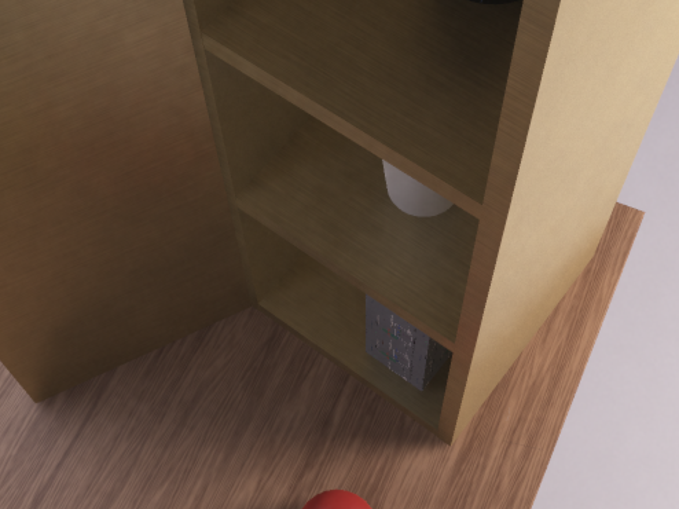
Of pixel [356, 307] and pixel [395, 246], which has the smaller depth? pixel [395, 246]
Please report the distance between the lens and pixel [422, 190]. 77.8 cm
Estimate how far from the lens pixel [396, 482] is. 94.2 cm
